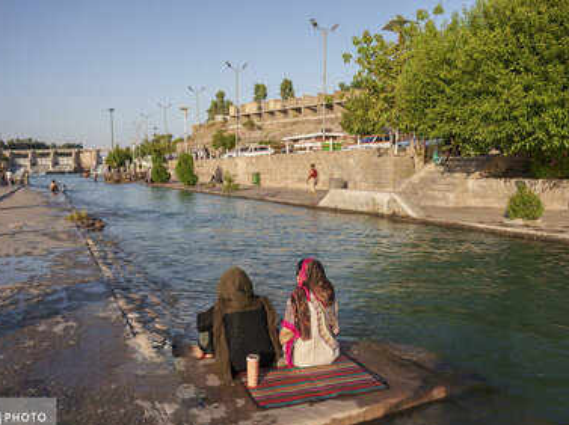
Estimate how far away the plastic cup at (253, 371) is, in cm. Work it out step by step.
Edge pixels: (253, 353), (253, 388)
Actual span ≈ 30.7 cm
Span in pixels = 388 − 353 = 35 px
Focal length ≈ 490 px
Depth = focal length × actual span ÷ span in pixels = 490 × 30.7 ÷ 35 = 429.8 cm
